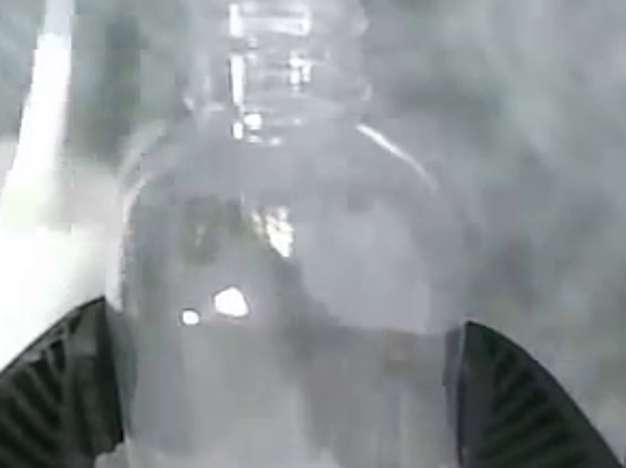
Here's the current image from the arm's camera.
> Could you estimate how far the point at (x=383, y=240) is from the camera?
12 centimeters
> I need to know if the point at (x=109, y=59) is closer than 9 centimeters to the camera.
No
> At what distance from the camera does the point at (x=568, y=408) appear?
11 centimeters
